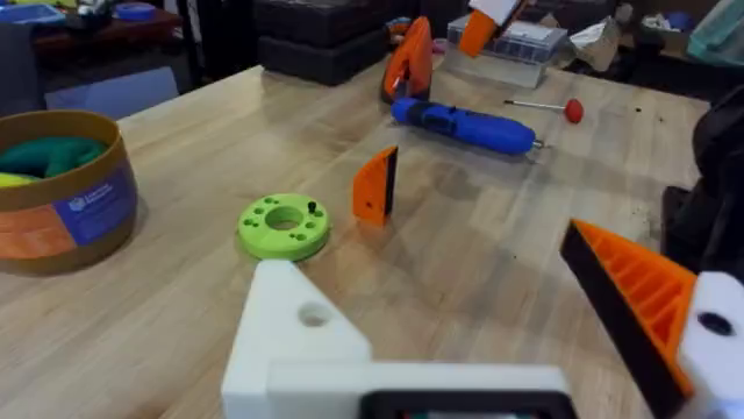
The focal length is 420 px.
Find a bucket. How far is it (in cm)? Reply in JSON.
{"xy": [68, 214], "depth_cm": 34.1}
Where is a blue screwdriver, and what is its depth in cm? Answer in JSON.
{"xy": [489, 132], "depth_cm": 56.6}
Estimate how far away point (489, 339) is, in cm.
34.3
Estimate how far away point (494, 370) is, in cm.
10.3
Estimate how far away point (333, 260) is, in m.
0.406
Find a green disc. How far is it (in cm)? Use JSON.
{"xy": [283, 222], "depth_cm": 44.3}
